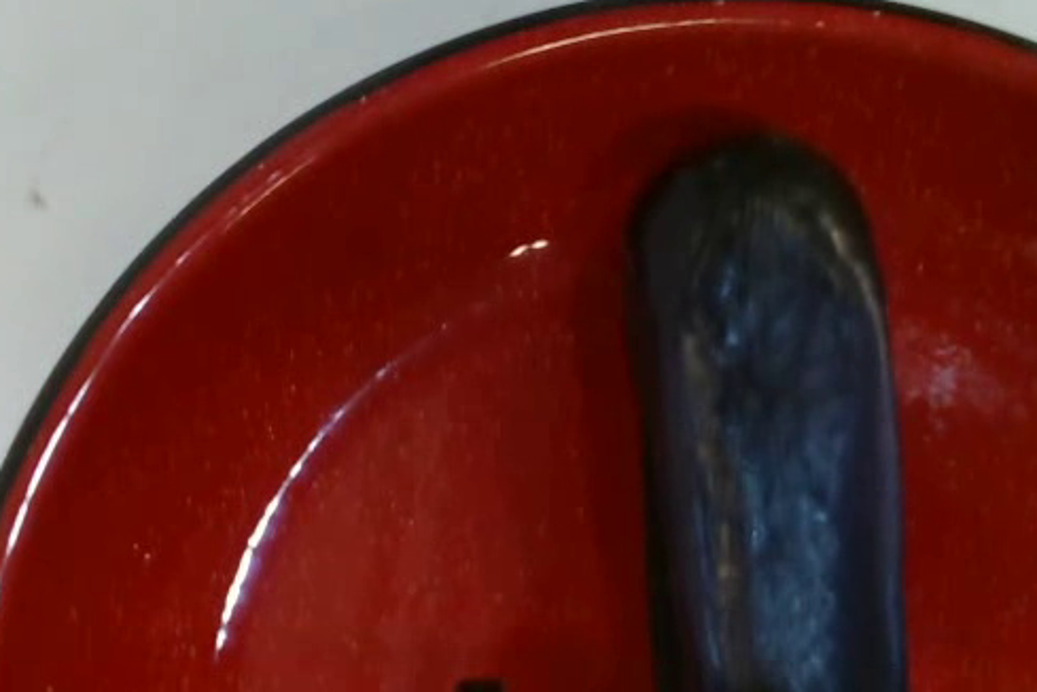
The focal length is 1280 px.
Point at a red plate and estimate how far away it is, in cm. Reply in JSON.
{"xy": [321, 478], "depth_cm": 22.6}
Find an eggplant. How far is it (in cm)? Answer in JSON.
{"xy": [764, 372], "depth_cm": 19.3}
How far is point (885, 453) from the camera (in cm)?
19.4
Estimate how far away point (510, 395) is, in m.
0.230
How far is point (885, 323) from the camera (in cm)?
19.9
